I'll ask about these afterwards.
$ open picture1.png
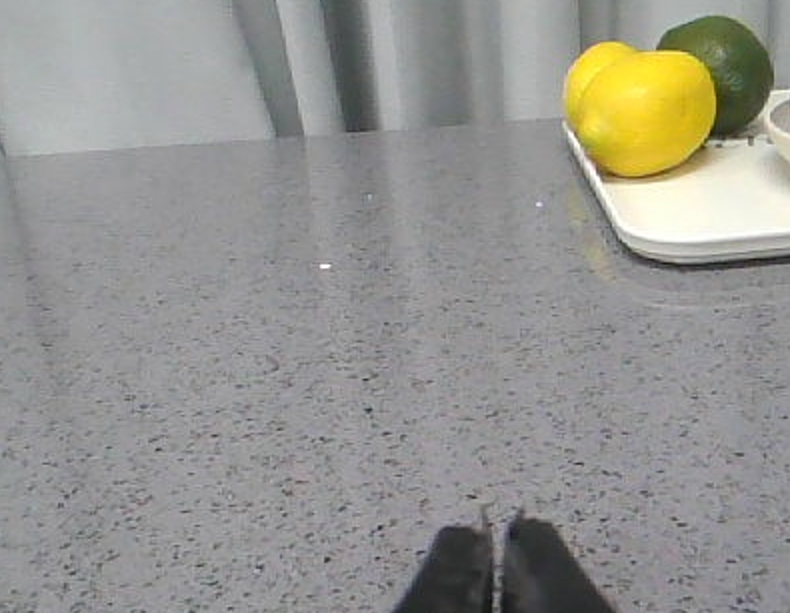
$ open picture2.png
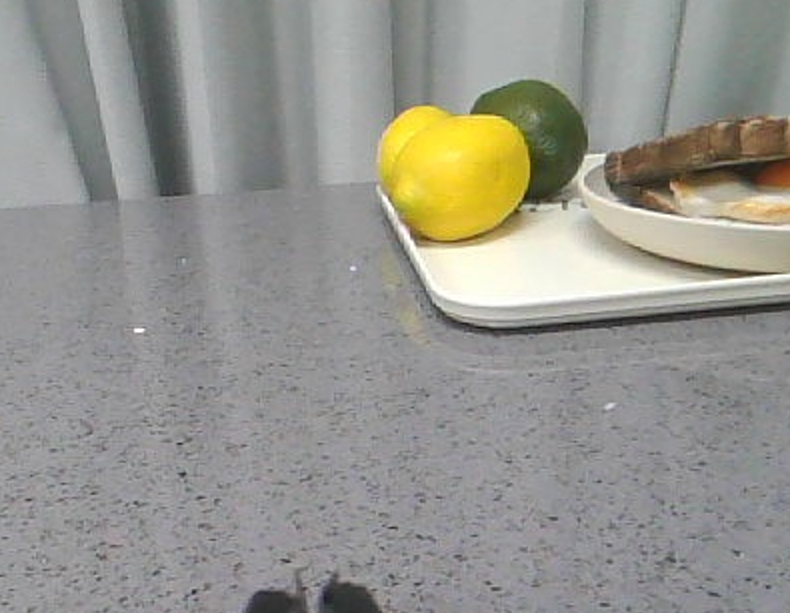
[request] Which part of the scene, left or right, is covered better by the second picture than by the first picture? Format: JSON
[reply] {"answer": "right"}
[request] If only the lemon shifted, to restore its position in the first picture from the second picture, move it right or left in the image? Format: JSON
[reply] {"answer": "right"}
